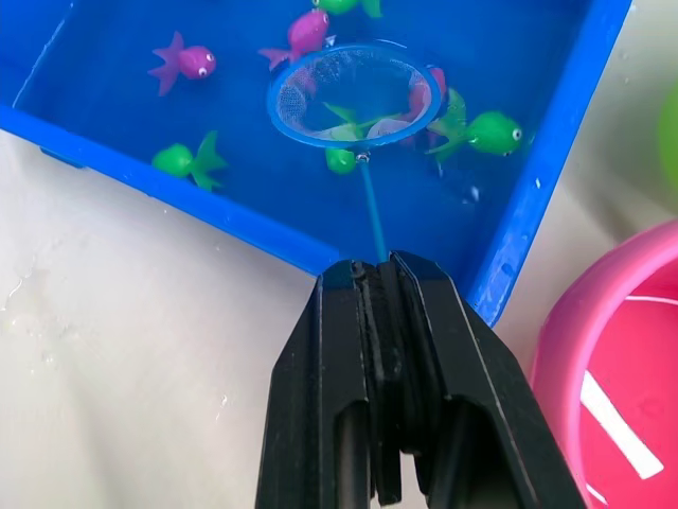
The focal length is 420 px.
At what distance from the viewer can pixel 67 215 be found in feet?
0.844

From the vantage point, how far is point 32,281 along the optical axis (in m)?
0.252

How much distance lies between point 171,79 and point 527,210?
202 mm

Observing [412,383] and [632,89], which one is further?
[632,89]

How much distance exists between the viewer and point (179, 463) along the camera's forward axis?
0.682 feet

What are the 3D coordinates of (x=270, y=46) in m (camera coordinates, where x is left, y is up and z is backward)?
(0.037, 0.111, -0.225)

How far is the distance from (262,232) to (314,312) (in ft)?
0.254

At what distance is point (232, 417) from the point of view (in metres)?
0.210

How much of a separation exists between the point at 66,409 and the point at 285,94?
206 mm

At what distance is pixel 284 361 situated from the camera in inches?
2.50

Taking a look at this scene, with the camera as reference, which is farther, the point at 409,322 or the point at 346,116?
the point at 346,116

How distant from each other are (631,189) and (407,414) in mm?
189

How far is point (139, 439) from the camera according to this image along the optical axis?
214 mm

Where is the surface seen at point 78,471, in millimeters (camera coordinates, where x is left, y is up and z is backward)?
(137, -117, -217)

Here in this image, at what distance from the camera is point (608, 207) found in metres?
0.191

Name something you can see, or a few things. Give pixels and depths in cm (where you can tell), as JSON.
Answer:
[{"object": "pink bucket", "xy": [625, 371], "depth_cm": 16.8}, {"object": "net", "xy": [352, 103]}]

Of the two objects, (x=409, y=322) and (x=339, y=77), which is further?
(x=339, y=77)

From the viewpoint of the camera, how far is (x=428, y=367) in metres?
0.060
